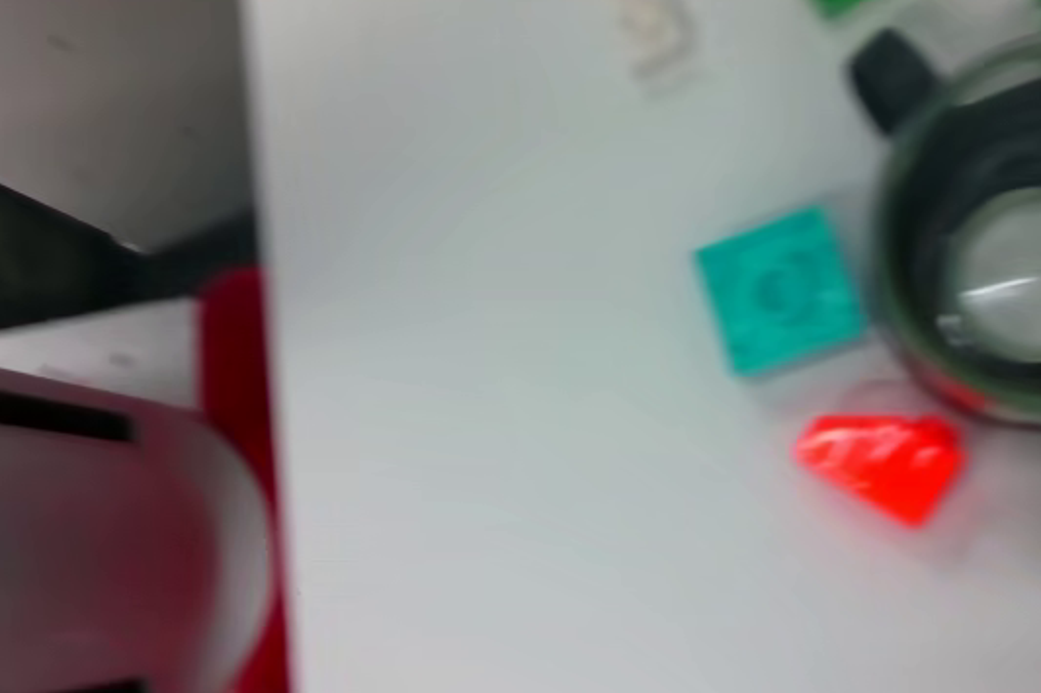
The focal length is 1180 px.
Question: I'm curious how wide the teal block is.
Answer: 0.033 metres

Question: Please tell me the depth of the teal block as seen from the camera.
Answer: 0.280 metres

